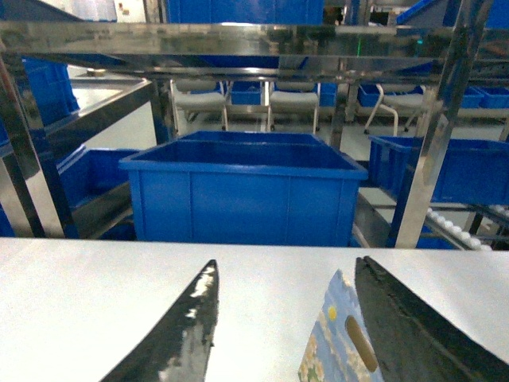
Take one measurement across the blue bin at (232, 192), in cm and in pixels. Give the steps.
Actual size ~ 43.5 cm
Edges: (131, 188), (357, 197)
Apparent size = sqrt((357 - 131)**2 + (197 - 188)**2) = 226 px
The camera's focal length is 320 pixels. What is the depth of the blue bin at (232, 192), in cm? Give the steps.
Depth = focal length * actual size / apparent size = 320 * 43.5 / 226 = 61.6 cm
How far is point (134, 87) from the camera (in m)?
1.078
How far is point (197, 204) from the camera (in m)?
0.628
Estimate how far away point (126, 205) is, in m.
0.906
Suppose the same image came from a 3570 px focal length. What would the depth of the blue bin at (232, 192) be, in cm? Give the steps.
Depth = focal length * actual size / apparent size = 3570 * 43.5 / 226 = 687.1 cm
